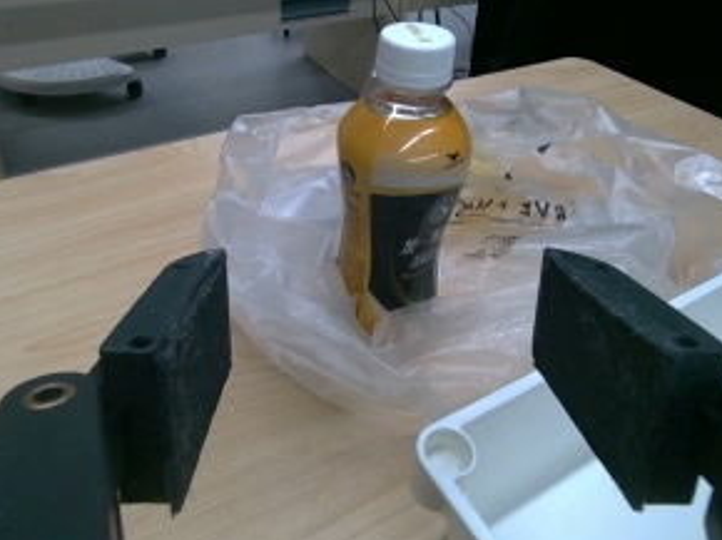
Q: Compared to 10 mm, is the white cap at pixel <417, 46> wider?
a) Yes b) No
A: a
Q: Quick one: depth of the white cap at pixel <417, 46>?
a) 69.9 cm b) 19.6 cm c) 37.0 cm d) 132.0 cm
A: b
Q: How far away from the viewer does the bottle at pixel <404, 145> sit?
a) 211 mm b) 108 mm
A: a
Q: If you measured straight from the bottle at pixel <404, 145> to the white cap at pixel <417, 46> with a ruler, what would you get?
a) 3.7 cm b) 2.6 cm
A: a
